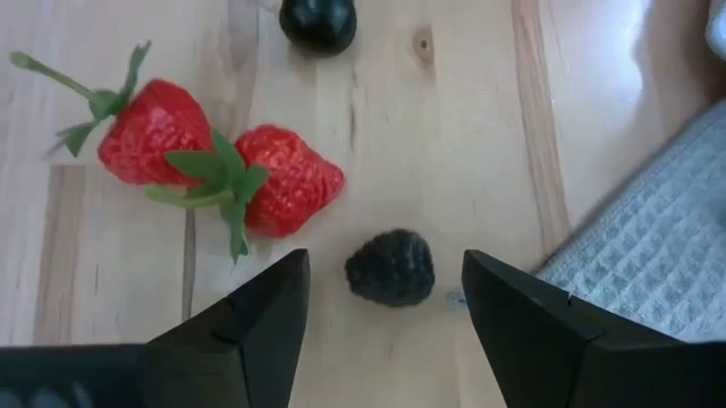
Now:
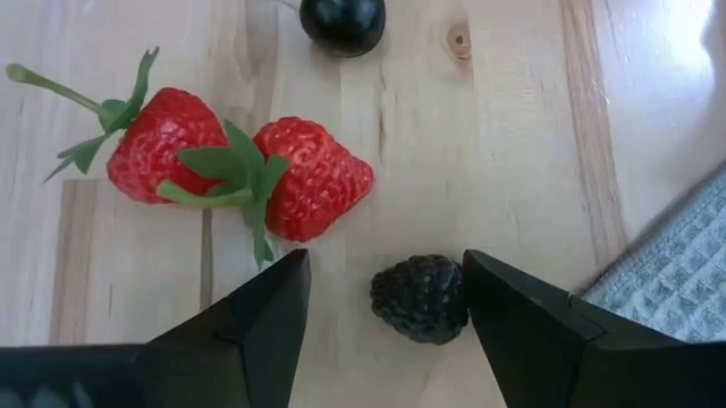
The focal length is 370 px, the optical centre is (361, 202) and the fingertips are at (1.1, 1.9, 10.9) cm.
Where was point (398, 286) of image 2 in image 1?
[368, 263]
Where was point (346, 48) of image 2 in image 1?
[321, 49]
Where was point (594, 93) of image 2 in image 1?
[542, 94]
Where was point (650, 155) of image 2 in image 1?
[590, 149]
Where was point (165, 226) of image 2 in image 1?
[150, 213]
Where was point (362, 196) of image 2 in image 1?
[333, 196]
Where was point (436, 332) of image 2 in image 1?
[407, 295]
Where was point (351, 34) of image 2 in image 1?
[325, 37]
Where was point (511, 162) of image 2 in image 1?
[468, 155]
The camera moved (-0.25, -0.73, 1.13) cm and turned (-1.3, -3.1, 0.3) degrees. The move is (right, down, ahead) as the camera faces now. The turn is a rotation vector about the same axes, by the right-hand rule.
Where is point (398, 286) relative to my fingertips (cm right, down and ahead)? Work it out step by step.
Match in image 1: (368, 263)
Lens distortion: small
With the camera's turn undone = (368, 263) rotated by (1.3, 3.1, -0.3) degrees = (388, 254)
Parallax in y = 254 - 286 = -32 px
Pixels from centre = 254 - 202 = 52 px
Depth = (focal length · move down - pixels from centre · move ahead) / parallax = (370 · (-0.73) - 52 · 1.13) / (-32) = (-270.1 - 58.76) / (-32) = -328.86 / (-32) = 10.3 cm
Right of the camera = (x - centre x) · depth / focal length = (398 - 361) · 10.3 / 370 = 1.0 cm
Down from the camera = (y - centre y) · depth / focal length = (286 - 202) · 10.3 / 370 = 2.3 cm
Offset = (right, down, depth) - fingertips = (1.0, 2.3, 10.3) - (1.1, 1.9, 10.9) = (-0.1, 0.4, -0.6) cm
Between the fingers? yes
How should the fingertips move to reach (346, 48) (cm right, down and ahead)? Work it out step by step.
Match in image 1: (321, 49)
Lens distortion: small
With the camera's turn undone = (321, 49) rotated by (1.3, 3.1, -0.3) degrees = (340, 40)
Parallax in y = 40 - 48 = -8 px, too small to triangulate
Estimated depth ≈ 11.2 cm
Right of the camera = (x - centre x) · depth / focal length = (346 - 361) · 11.2 / 370 = -0.5 cm
Down from the camera = (y - centre y) · depth / focal length = (48 - 202) · 11.2 / 370 = -4.7 cm
Offset = (right, down, depth) - fingertips = (-0.5, -4.7, 11.2) - (1.1, 1.9, 10.9) = (-1.6, -6.6, 0.3) cm
Between the fingers? no
